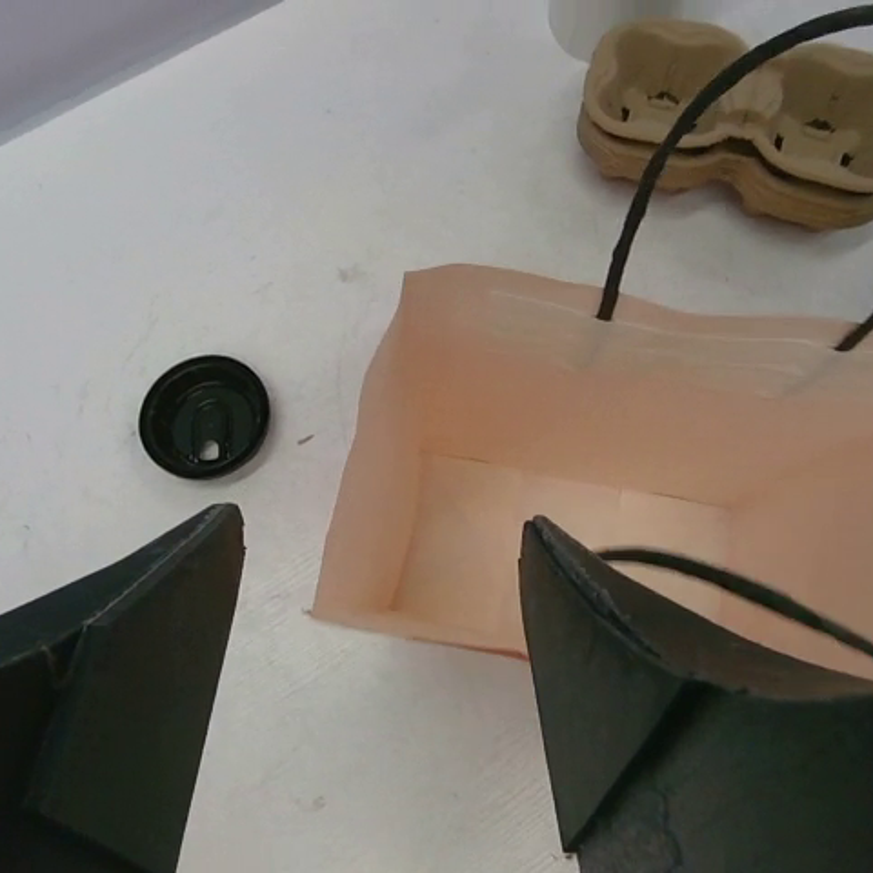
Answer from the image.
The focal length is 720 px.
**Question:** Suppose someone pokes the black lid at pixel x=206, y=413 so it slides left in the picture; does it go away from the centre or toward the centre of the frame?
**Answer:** away from the centre

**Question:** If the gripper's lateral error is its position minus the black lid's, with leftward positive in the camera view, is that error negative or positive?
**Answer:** negative

